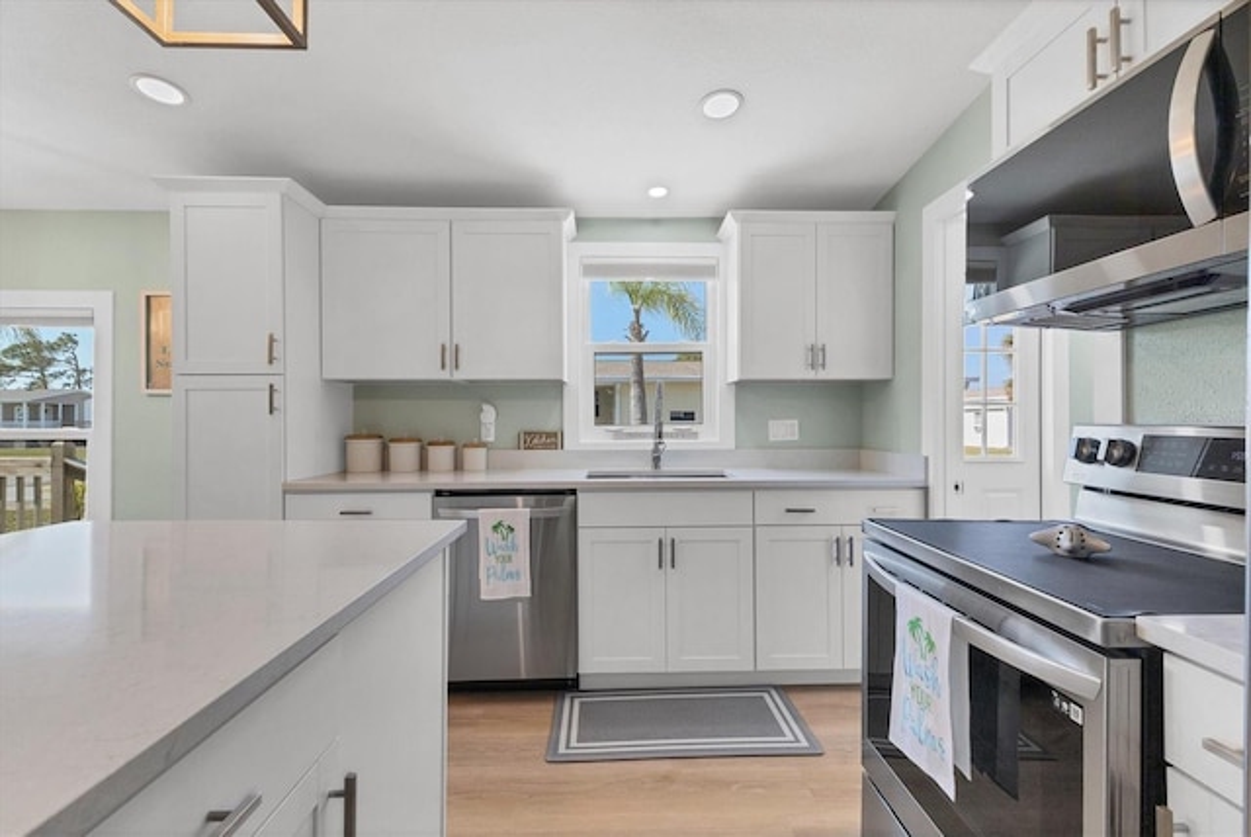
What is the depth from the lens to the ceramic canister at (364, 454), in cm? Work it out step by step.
Opposite edges: (364, 433), (364, 474)
Real size across the view ≈ 20.2 cm
Size in pixels = 474 − 433 = 41 px
Focal length ≈ 630 px
Distance from the camera = focal length × real size ÷ size in pixels = 630 × 20.2 ÷ 41 = 310.4 cm
